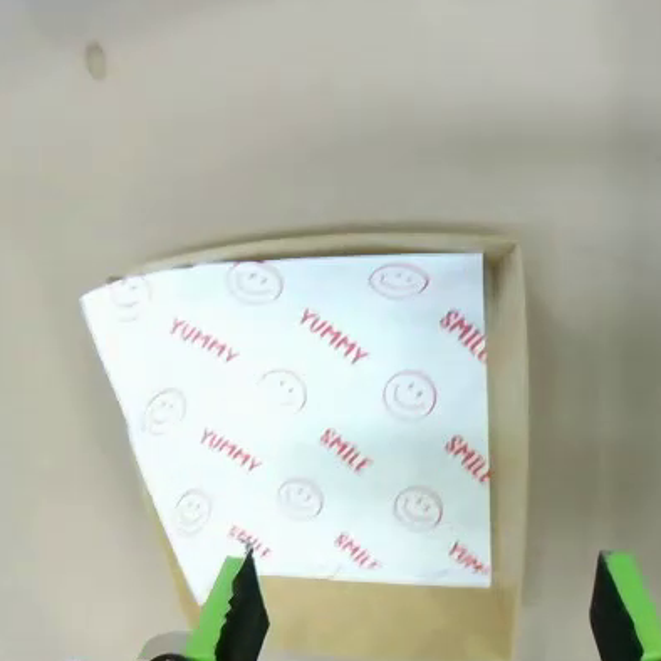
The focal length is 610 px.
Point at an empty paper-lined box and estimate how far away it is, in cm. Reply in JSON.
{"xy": [349, 614], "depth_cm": 23.0}
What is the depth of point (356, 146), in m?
0.184
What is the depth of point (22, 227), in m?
0.212
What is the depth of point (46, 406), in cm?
23.8
